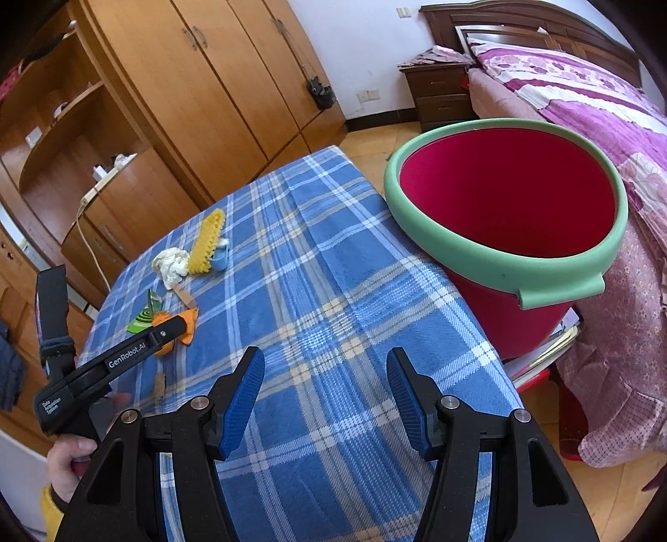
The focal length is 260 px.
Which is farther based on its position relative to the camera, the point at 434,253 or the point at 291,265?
the point at 291,265

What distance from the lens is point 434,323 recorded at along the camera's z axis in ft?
0.48

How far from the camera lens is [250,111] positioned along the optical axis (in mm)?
969

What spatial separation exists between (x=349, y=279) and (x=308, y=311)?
0.128ft

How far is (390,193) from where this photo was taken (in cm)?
20.0

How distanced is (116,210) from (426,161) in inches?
35.84

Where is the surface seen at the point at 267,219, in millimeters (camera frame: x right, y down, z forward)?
(-75, -82, 308)

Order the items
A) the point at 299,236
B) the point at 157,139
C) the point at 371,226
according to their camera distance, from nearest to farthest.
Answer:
the point at 371,226 < the point at 299,236 < the point at 157,139

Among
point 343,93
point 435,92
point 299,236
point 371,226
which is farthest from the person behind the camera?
point 343,93

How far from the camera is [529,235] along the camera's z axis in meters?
0.29

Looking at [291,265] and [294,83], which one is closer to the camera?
[291,265]

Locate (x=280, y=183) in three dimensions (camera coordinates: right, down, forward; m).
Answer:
(-0.072, -0.157, 0.370)

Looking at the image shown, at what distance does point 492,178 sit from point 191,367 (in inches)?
16.30

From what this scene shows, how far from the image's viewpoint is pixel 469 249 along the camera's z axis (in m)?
0.14

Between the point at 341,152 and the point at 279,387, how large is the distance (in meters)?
0.35

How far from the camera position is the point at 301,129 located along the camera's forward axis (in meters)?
1.34

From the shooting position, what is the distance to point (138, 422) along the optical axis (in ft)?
0.19

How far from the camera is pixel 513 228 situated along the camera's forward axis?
1.009 feet

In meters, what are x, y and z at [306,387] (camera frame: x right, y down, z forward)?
(-0.013, 0.064, 0.154)

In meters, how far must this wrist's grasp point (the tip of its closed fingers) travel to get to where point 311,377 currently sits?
0.04

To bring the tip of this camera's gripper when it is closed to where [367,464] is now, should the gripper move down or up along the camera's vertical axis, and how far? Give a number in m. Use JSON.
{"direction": "down", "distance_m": 0.058}

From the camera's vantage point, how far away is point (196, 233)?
38.5 cm

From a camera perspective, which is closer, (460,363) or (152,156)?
(460,363)

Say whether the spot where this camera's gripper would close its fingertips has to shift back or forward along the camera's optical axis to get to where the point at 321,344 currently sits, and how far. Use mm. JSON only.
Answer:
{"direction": "forward", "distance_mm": 41}

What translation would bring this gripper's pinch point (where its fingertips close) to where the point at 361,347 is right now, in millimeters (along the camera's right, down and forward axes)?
(20, 2, 28)

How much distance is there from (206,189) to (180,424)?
96.7 centimetres
